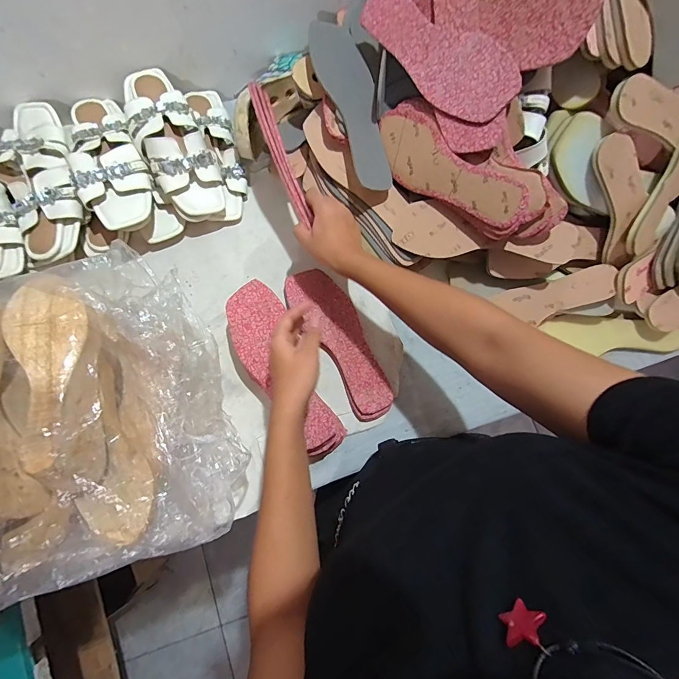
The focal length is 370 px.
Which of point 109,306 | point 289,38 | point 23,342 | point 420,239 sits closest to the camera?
point 23,342

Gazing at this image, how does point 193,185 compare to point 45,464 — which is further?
point 193,185

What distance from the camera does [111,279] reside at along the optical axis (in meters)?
0.430

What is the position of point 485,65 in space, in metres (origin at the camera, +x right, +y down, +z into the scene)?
(0.177, -0.334, 0.449)

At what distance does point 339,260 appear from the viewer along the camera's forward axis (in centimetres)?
46.8

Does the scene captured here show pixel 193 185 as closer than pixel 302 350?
No

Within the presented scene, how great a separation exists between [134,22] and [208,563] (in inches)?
54.12

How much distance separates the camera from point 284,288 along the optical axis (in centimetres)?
59.1

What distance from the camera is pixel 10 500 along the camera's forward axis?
36.4 cm

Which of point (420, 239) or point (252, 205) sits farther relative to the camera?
point (252, 205)

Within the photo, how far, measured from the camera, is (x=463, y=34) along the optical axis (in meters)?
0.457

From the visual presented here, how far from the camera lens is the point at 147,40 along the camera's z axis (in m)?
0.548

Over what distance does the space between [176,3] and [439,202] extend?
45.4 centimetres

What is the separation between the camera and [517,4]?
0.428m

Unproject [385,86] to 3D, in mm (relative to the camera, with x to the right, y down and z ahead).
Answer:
(68, -375, 547)

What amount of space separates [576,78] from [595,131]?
0.070 meters

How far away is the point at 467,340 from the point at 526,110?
0.322 meters

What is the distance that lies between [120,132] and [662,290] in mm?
866

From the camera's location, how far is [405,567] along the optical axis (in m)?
0.213

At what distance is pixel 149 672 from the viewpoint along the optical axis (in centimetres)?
116.7

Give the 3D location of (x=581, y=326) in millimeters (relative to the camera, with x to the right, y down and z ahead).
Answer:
(389, -21, 593)

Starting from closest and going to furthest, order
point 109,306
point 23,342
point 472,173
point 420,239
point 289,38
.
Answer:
point 23,342, point 109,306, point 472,173, point 420,239, point 289,38

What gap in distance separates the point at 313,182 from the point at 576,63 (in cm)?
37.2
